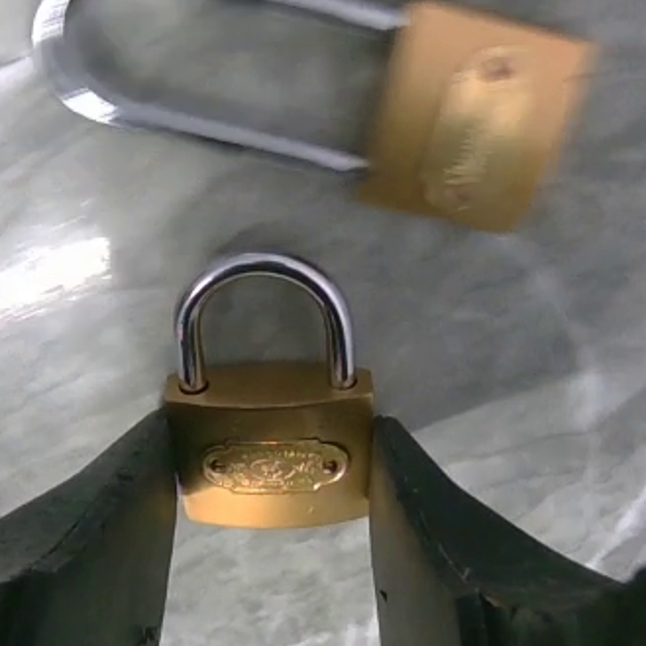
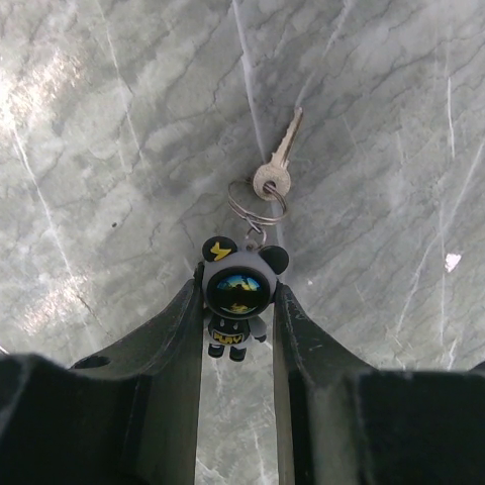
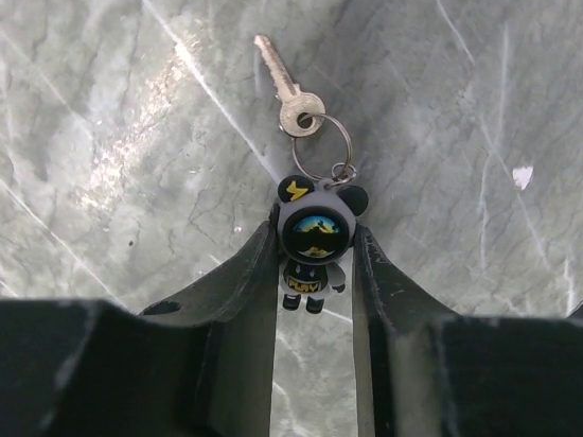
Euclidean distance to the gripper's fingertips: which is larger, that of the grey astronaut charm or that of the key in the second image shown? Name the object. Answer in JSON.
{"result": "key"}
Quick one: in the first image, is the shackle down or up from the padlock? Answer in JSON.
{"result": "up"}
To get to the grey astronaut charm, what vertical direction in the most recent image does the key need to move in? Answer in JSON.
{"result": "down"}
